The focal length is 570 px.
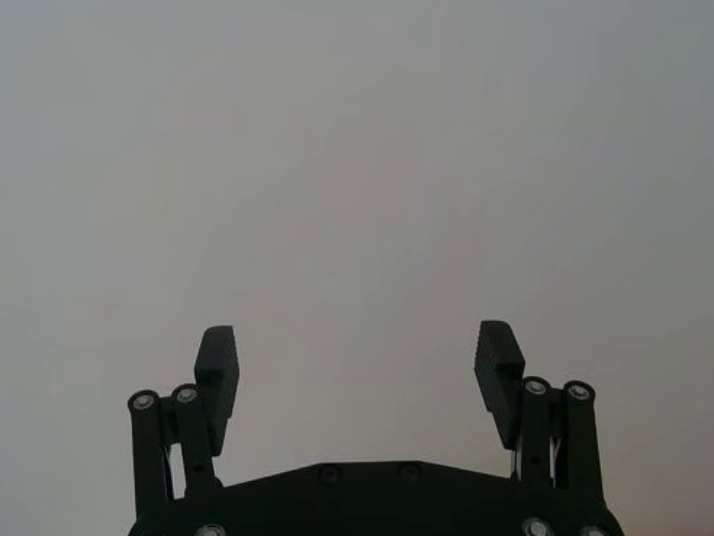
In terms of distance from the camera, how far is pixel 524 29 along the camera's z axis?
333 mm

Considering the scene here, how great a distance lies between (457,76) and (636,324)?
20.0 centimetres

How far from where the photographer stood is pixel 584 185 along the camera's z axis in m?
0.358

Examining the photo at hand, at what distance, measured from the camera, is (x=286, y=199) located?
0.356 m

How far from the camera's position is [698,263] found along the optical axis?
373mm

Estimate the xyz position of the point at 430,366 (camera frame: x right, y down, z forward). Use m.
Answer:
(0.049, 0.066, 0.385)

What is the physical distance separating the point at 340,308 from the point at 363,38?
0.546 ft

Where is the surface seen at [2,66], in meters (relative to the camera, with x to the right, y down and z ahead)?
(-0.212, -0.120, 0.331)

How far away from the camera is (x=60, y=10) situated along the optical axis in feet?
1.062

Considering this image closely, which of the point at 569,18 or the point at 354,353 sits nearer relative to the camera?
the point at 569,18

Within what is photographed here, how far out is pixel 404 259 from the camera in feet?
1.206

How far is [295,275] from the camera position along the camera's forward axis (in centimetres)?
36.9

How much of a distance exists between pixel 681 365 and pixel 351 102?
0.278 metres

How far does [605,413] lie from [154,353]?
0.309 m

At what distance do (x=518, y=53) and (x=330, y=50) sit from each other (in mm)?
110

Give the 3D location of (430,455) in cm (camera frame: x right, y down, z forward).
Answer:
(5.0, 12.9, 39.5)

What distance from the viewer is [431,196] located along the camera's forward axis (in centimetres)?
35.7

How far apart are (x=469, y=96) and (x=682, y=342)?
8.53 inches

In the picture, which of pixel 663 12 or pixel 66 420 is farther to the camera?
pixel 66 420

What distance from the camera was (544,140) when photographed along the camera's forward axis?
0.350 metres
